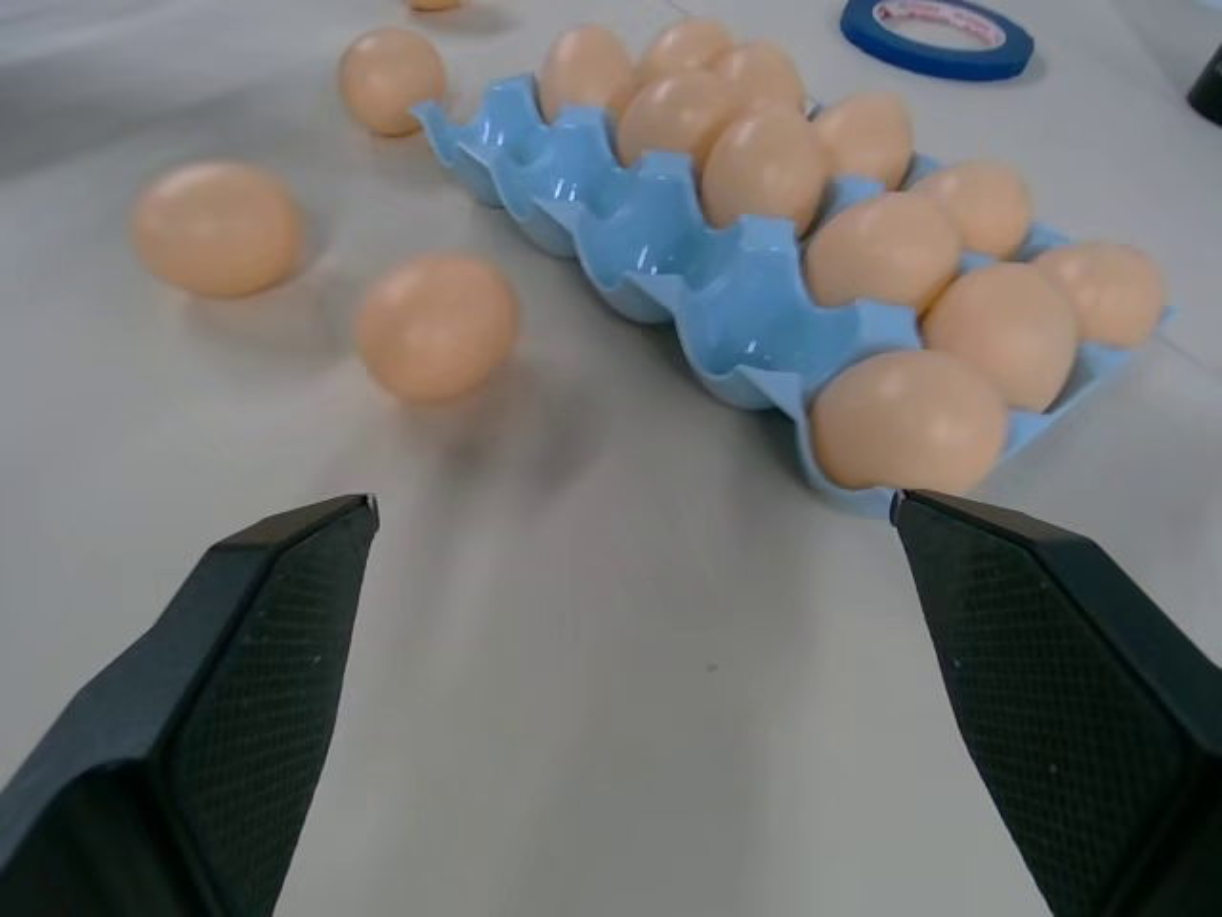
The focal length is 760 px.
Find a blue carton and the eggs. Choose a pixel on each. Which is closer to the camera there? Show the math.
Blue carton: pixel (736, 316), depth ≈ 22.9 cm
Eggs: pixel (436, 325), depth ≈ 20.4 cm
Depths: 20.4 < 22.9
Closer: eggs
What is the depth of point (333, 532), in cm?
8.8
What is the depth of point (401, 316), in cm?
20.3
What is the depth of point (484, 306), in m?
0.210
